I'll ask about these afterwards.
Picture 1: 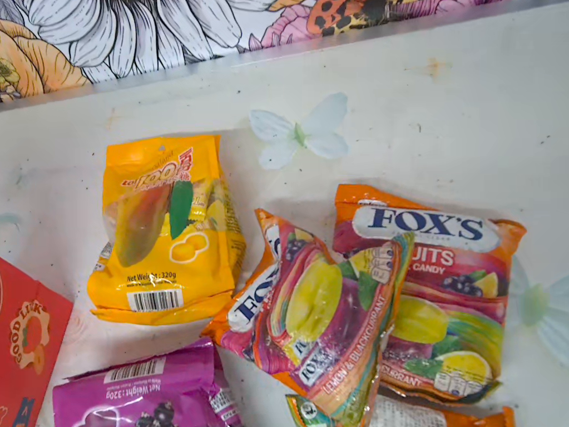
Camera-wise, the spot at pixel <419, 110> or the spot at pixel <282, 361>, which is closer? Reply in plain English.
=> In this photo, of the spot at pixel <419, 110> and the spot at pixel <282, 361>, the one closer to the camera is the spot at pixel <282, 361>.
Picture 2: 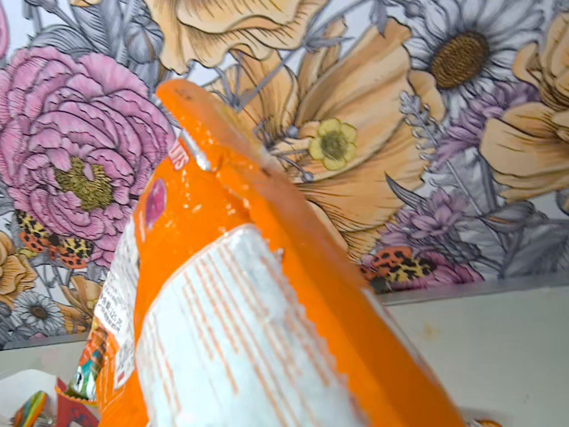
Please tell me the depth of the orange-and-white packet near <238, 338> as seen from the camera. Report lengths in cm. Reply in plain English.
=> Looking through the camera, the orange-and-white packet near <238, 338> is about 7.0 centimeters away.
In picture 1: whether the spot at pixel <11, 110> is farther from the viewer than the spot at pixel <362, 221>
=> yes
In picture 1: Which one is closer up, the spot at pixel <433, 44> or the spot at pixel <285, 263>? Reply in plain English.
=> Between the spot at pixel <433, 44> and the spot at pixel <285, 263>, the one closer to the camera is the spot at pixel <285, 263>.
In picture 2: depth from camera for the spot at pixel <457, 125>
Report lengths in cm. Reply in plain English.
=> The camera sees the spot at pixel <457, 125> at a depth of 52.2 centimeters.
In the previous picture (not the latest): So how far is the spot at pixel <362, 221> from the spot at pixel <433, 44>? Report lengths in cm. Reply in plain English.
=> Going straight from the spot at pixel <362, 221> to the spot at pixel <433, 44> covers 23.0 centimeters.
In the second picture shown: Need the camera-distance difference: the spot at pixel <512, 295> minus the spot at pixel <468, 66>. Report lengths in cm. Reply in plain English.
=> The additional distance from the camera to the spot at pixel <512, 295>, beyond the spot at pixel <468, 66>, is 10.7 centimeters.
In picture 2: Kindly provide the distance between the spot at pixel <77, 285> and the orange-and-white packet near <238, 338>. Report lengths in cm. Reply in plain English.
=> The orange-and-white packet near <238, 338> lies at a distance from the spot at pixel <77, 285> of about 73.5 centimeters.
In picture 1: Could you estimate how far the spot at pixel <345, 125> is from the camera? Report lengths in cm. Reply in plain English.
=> The spot at pixel <345, 125> sits 42.9 centimeters from the camera.
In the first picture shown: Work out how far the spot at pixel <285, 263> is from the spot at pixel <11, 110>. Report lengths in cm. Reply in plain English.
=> The segment joining the spot at pixel <285, 263> and the spot at pixel <11, 110> has a length of 52.4 centimeters.
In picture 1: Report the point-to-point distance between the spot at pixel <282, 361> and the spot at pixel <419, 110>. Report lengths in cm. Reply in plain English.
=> The actual distance between the spot at pixel <282, 361> and the spot at pixel <419, 110> is close to 28.2 centimeters.
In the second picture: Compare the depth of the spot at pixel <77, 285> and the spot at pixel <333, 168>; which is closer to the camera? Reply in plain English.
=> Weighing the spot at pixel <77, 285> against the spot at pixel <333, 168> for camera distance, the nearer is the spot at pixel <333, 168>.
